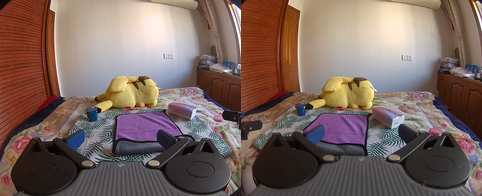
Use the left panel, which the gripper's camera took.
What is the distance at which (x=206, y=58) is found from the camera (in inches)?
50.31

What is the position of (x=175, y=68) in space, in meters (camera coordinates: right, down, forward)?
(0.882, -0.593, 1.620)

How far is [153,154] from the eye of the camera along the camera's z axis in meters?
0.322

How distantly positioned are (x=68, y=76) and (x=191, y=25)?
2.371 m

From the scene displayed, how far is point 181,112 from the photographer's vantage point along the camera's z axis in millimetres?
532

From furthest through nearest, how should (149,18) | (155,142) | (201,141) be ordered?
(149,18), (155,142), (201,141)

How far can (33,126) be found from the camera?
17.34 inches

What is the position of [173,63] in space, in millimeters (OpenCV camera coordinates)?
(833, -669, 1595)

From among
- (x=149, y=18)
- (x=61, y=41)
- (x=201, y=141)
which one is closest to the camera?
(x=201, y=141)

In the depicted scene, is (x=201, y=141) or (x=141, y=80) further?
(x=141, y=80)

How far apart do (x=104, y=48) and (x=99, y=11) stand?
69.2 cm

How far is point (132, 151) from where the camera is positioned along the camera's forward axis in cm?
32.9

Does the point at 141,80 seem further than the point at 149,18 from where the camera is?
No

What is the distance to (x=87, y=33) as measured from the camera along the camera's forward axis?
1460mm

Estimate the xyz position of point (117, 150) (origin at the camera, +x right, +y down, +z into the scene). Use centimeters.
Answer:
(-1.5, 14.2, 32.6)

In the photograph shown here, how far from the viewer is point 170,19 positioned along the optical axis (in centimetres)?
133.9

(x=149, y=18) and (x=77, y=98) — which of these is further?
(x=149, y=18)

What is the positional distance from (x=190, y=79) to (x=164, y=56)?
2.106 feet

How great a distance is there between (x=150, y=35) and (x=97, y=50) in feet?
2.812

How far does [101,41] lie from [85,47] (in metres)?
0.274

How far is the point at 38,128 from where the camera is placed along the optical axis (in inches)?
17.72

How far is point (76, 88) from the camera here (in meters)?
1.776

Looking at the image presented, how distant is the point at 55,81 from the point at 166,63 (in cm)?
183.1
